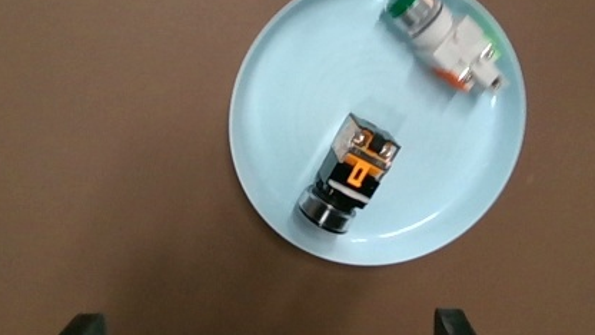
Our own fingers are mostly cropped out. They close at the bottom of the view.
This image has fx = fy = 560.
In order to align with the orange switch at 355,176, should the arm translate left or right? right
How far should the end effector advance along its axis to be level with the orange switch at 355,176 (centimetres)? 16.1
